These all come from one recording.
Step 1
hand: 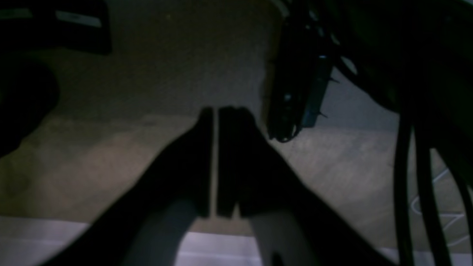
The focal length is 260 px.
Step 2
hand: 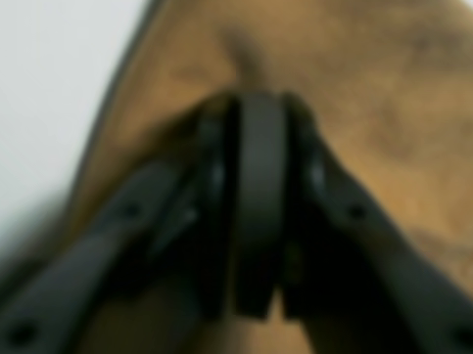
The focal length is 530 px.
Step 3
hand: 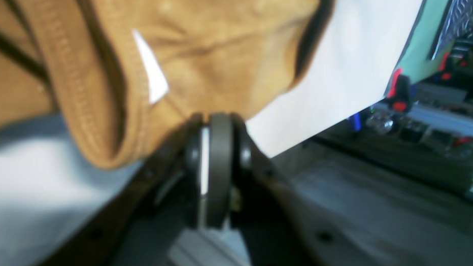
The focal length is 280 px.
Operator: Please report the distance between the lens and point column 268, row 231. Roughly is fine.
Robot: I'd estimate 79 mm.
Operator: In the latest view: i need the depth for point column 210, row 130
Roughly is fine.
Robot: It's roughly 99 mm from the lens.
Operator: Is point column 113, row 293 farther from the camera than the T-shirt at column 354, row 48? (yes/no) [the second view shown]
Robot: no
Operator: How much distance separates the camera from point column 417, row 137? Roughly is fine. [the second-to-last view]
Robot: Depth: 148 mm.
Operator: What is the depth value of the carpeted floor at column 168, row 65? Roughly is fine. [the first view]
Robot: 425 mm, roughly.
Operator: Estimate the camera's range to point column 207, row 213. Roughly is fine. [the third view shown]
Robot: 100 mm from the camera.
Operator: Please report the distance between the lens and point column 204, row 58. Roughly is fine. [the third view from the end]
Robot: The camera is 417 mm from point column 204, row 58.
